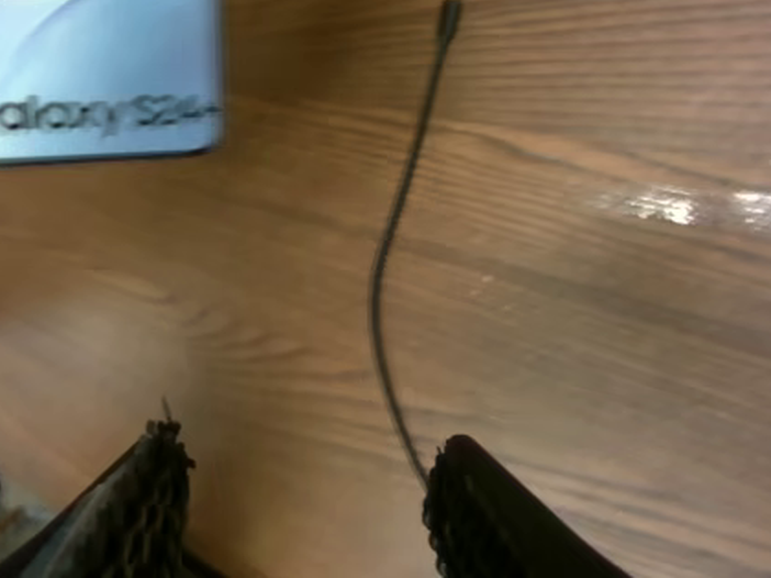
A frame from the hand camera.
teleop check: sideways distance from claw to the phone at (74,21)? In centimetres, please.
6.7 left

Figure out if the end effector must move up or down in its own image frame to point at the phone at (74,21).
up

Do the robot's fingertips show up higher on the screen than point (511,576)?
yes

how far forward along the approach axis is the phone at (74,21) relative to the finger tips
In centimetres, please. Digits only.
9.7

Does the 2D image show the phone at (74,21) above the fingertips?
yes

